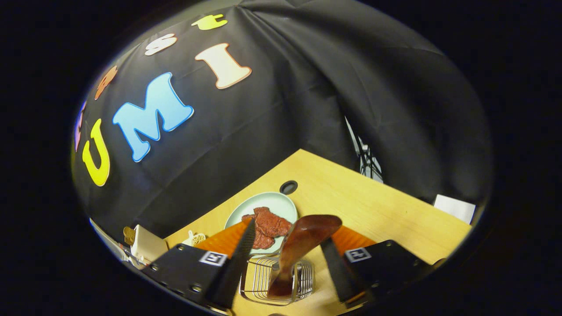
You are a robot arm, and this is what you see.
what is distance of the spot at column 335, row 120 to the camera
The distance from the camera to the spot at column 335, row 120 is 22.8 inches.
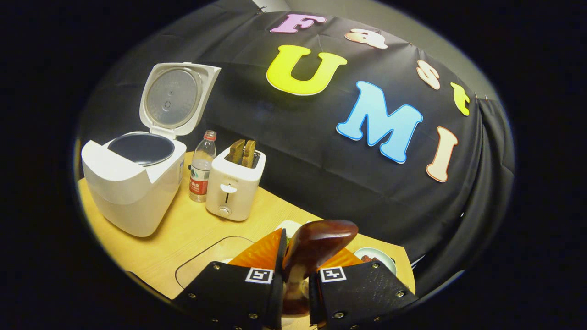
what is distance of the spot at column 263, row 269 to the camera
The distance from the camera to the spot at column 263, row 269 is 2.6 inches.
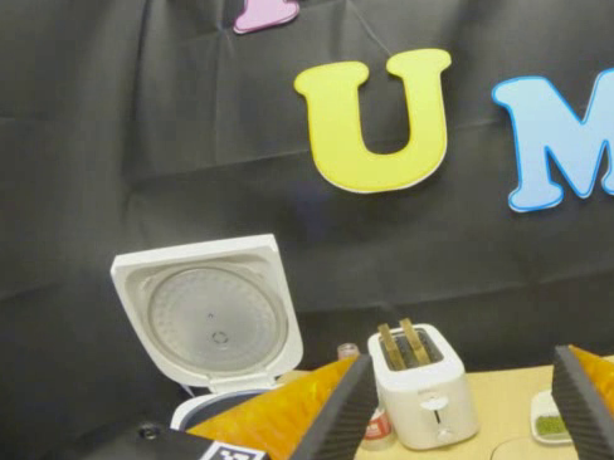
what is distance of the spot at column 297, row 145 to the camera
The distance from the camera to the spot at column 297, row 145 is 36.3 inches.
